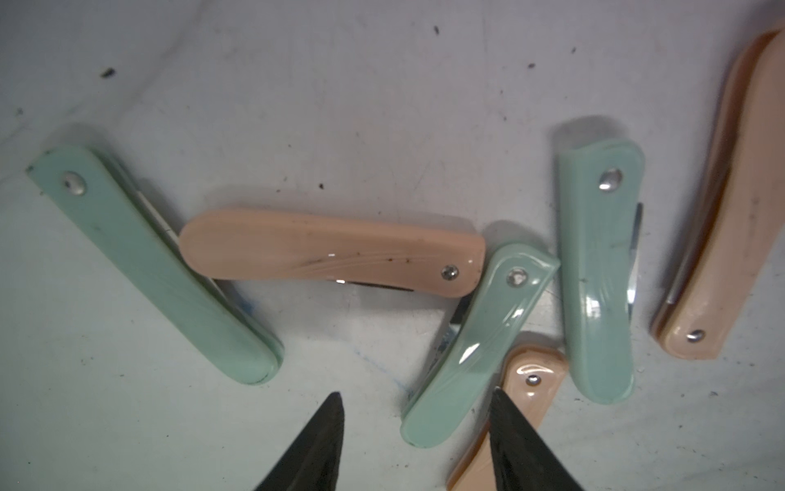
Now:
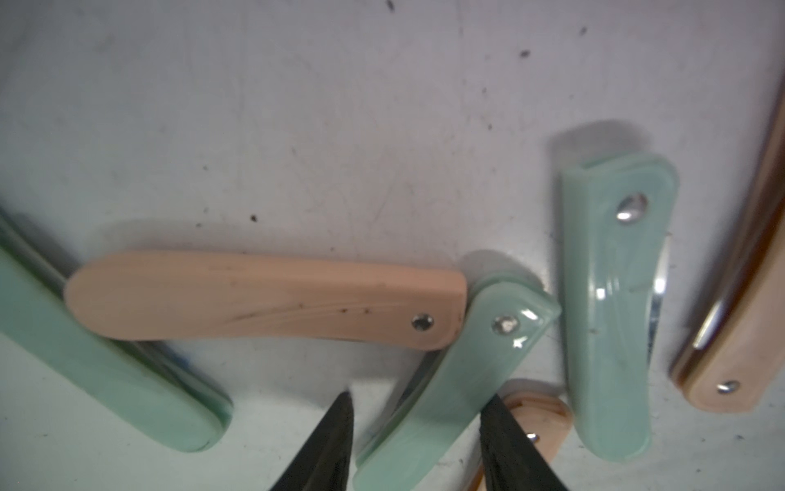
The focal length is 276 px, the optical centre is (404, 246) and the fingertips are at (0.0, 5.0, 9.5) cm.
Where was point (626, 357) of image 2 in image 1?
[611, 304]
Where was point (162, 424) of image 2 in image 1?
[230, 357]
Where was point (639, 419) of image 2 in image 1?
[623, 361]
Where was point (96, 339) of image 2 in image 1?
[191, 281]
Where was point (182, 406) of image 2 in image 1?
[250, 341]
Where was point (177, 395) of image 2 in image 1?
[245, 332]
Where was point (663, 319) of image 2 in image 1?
[642, 279]
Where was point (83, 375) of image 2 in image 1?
[175, 311]
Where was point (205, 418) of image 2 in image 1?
[265, 354]
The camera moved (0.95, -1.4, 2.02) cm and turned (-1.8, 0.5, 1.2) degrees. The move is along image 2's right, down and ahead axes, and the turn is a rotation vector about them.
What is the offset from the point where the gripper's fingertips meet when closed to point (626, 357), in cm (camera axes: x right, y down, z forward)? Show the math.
Same point in image 1: (611, 304)
Lens distortion: small
Corrected for the turn = (611, 304) rotated by (1.8, -0.5, -1.2) degrees = (607, 290)
Parallax in y = 290 - 357 = -67 px
Pixels from centre = 290 - 246 = 44 px
Depth = (focal length * move down - pixels from centre * move ahead) / parallax = (276 * (-1.4) - 44 * 2.02) / (-67) = (-386.4 - 88.88) / (-67) = -475.28 / (-67) = 7.1 cm
Right of the camera ≈ 5.7 cm
Down from the camera ≈ 2.7 cm
From the fingertips = (right, down, depth) - fingertips = (5.7, 2.7, 7.1) - (0.0, 5.0, 9.5) = (5.7, -2.3, -2.4) cm
Is that point where the fingertips would close? no
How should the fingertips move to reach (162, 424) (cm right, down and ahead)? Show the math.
Same point in image 1: (230, 357)
Lens distortion: small
Corrected for the turn = (230, 357) rotated by (1.8, -0.5, -1.2) degrees = (231, 351)
Parallax in y = 351 - 424 = -73 px
Pixels from centre = 351 - 246 = 105 px
Depth = (focal length * move down - pixels from centre * move ahead) / parallax = (276 * (-1.4) - 105 * 2.02) / (-73) = (-386.4 - 212.1) / (-73) = -598.5 / (-73) = 8.2 cm
Right of the camera ≈ -7.3 cm
Down from the camera ≈ 5.0 cm
From the fingertips = (right, down, depth) - fingertips = (-7.3, 5.0, 8.2) - (0.0, 5.0, 9.5) = (-7.3, 0.0, -1.3) cm
Is that point where the fingertips would close? no
